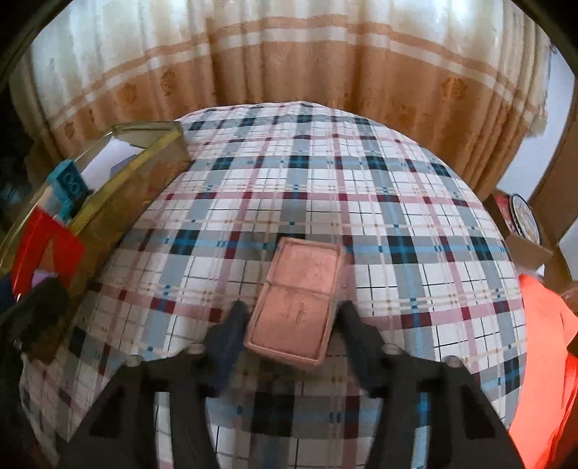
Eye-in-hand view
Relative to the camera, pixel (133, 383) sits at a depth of 5.0 cm.
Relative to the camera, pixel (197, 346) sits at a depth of 7.6 cm.
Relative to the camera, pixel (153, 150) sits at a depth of 16.6 cm.
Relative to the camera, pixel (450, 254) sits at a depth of 14.0 cm.
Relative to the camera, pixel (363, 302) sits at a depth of 12.8 cm.
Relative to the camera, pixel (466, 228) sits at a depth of 15.2 cm.
